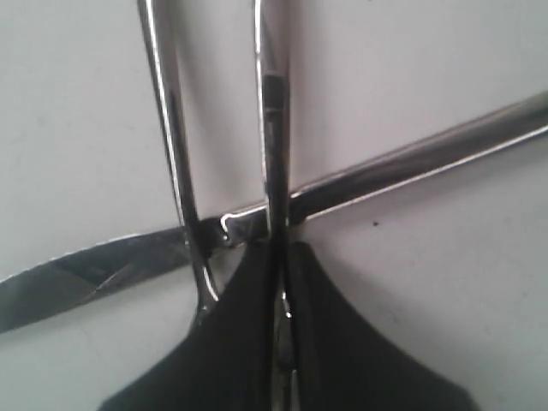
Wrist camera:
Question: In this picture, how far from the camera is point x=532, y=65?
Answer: 11.0 centimetres

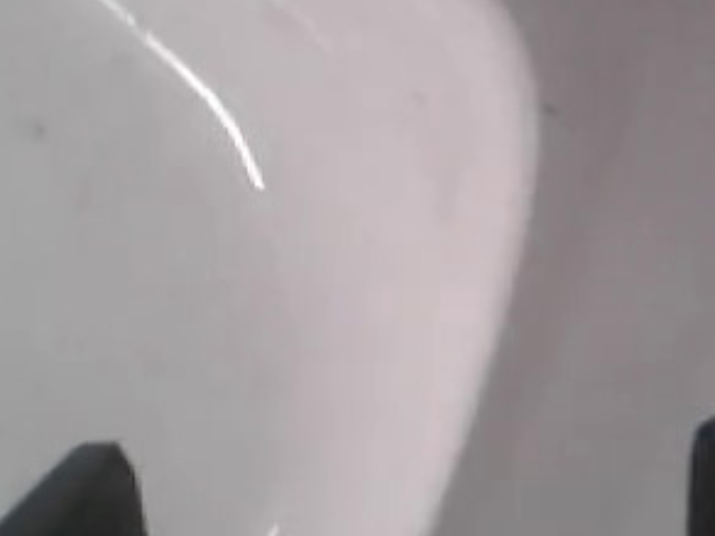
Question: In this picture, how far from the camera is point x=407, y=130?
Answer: 18.7 centimetres

